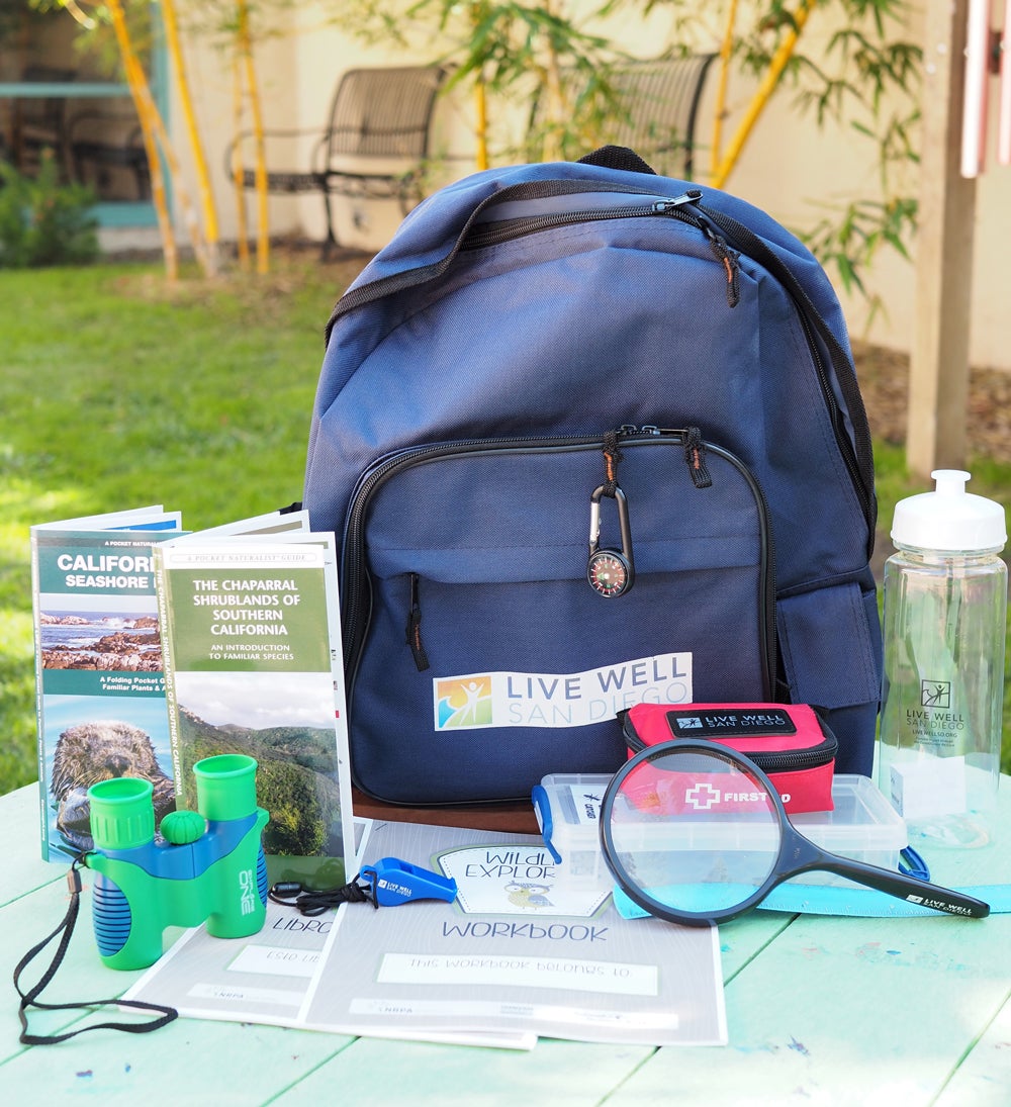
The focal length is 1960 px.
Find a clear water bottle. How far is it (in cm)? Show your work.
Position in the image: (944, 662)
Endpoints: (941, 841), (948, 469)
Span in the image = √((948 − 941)² + (841 − 469)²) = 372 px
Real span ≈ 21.3 cm
Depth = focal length × real span ÷ span in the image = 1960 × 21.3 ÷ 372 = 112.2 cm
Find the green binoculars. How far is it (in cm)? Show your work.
Position in the image: (179, 862)
Endpoints: (95, 938), (255, 785)
Span in the image = √((255 − 95)² + (938 − 785)²) = 221 px
Real span ≈ 10.8 cm
Depth = focal length × real span ÷ span in the image = 1960 × 10.8 ÷ 221 = 95.8 cm
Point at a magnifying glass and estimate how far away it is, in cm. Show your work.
Position in the image: (723, 839)
Endpoints: (601, 806), (989, 912)
Span in the image = √((989 − 601)² + (912 − 806)²) = 402 px
Real span ≈ 20.3 cm
Depth = focal length × real span ÷ span in the image = 1960 × 20.3 ÷ 402 = 99.0 cm
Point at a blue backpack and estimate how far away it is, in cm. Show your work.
Position in the image: (587, 479)
Endpoints: (525, 794), (645, 165)
Span in the image = √((645 − 525)² + (794 − 165)²) = 640 px
Real span ≈ 36.4 cm
Depth = focal length × real span ÷ span in the image = 1960 × 36.4 ÷ 640 = 111.5 cm
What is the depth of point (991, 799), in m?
1.123
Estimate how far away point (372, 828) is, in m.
1.110
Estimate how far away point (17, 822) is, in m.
1.123
